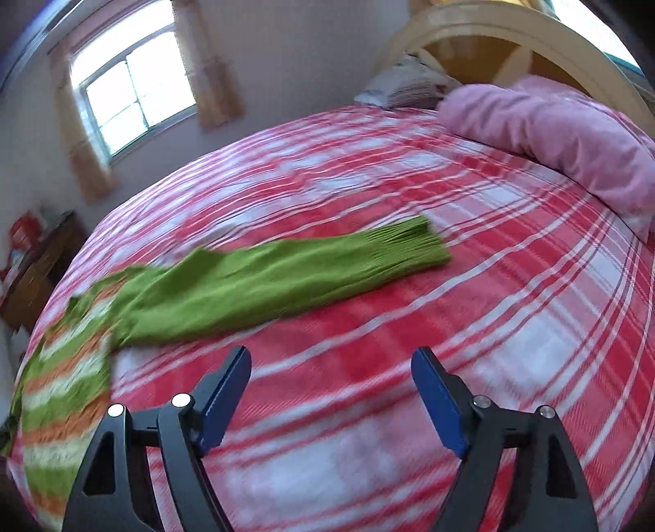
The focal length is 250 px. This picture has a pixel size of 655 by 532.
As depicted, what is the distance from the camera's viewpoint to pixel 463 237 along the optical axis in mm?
223

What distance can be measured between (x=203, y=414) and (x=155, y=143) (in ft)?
7.769

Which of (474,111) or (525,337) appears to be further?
(474,111)

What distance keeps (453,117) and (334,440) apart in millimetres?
613

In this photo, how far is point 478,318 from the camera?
0.159m

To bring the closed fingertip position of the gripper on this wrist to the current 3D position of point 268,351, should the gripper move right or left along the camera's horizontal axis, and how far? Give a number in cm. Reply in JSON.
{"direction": "left", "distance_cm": 4.7}

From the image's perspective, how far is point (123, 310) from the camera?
0.252 meters

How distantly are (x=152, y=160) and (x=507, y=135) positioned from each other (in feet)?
7.749

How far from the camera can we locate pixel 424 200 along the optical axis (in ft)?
0.937

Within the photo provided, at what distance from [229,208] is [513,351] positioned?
1.402 feet

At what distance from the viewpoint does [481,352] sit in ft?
0.459

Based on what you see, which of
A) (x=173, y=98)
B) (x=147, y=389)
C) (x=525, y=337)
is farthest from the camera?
(x=173, y=98)

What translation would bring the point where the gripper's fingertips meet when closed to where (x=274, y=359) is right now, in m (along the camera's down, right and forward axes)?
(0.020, -0.041, 0.046)

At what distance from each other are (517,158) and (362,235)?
0.366 meters

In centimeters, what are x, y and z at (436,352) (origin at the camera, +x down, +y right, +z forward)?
(4.6, 6.9, 14.9)

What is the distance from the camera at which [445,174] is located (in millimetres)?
325

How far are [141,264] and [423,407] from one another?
461mm

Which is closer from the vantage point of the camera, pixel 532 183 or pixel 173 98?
pixel 532 183

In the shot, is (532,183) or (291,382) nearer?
(291,382)

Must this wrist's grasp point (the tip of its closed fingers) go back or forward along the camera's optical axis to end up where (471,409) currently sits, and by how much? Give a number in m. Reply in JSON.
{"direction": "back", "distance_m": 0.064}

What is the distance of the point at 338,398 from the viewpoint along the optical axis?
144mm

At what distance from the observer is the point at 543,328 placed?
134mm

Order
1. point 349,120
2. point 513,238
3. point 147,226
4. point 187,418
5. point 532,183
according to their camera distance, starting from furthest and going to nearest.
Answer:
point 349,120 → point 147,226 → point 532,183 → point 513,238 → point 187,418

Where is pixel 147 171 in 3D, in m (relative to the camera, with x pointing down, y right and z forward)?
(-0.958, -1.590, 1.600)

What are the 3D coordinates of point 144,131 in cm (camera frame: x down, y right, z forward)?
(-129.7, -160.2, 142.4)

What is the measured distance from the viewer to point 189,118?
151.1 cm

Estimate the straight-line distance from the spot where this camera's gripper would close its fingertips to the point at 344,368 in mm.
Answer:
37
